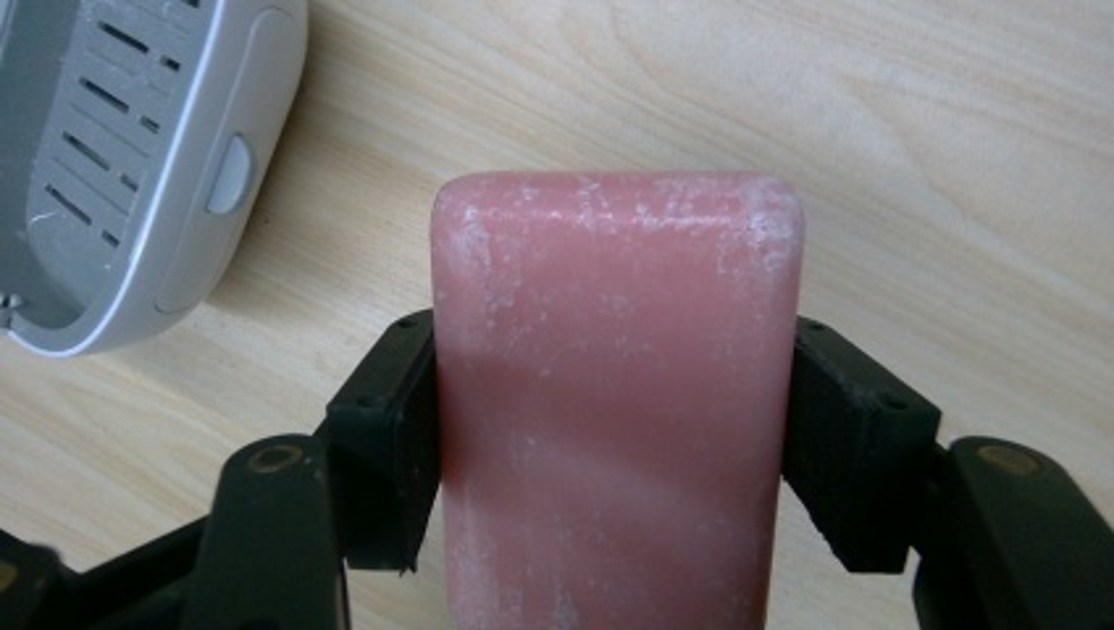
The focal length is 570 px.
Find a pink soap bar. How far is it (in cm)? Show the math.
Location: (616, 276)
Endpoints: (442, 401), (784, 401)
Size in pixels = 784 - 442 = 342 px
Physical size ≈ 4.6 cm
Depth = focal length * physical size / size in pixels = 570 * 4.6 / 342 = 7.7 cm
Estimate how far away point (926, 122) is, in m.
0.149
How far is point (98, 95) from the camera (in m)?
0.157
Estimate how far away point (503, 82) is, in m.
0.166
